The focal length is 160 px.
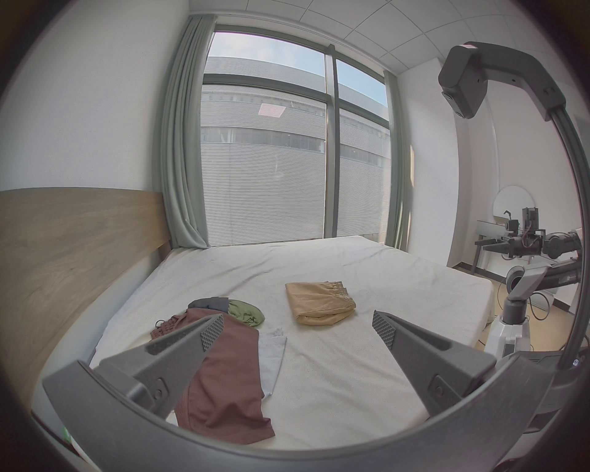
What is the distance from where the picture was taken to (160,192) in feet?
3.191

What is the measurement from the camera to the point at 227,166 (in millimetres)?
1317

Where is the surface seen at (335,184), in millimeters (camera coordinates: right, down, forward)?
(432, -559, 1645)

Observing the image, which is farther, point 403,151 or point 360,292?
point 403,151

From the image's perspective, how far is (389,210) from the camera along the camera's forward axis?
196.9 cm

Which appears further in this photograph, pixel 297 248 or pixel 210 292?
pixel 297 248

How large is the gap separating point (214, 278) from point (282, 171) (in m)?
1.203

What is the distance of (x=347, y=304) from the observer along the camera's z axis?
0.539 meters

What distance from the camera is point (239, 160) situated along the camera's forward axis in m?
1.351

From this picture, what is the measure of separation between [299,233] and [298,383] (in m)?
1.485

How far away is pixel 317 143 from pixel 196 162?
1256 mm

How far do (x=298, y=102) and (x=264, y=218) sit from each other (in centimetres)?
135.2

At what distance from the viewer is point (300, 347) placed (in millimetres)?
403

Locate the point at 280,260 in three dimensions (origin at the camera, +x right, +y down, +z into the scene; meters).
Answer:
(-0.101, 0.163, 1.062)

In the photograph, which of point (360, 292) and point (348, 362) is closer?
point (348, 362)

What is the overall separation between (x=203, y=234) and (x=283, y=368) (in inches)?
48.30

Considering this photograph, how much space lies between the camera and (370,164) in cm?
185.5

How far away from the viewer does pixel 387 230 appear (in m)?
2.022

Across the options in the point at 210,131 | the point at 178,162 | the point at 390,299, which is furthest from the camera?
the point at 210,131

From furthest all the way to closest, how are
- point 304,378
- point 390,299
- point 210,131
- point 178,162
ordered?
point 210,131
point 178,162
point 390,299
point 304,378

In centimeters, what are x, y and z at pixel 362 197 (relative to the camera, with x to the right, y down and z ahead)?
(85.0, -49.8, 188.8)

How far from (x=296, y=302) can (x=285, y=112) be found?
1.768 meters

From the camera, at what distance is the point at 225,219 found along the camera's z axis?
139.7cm
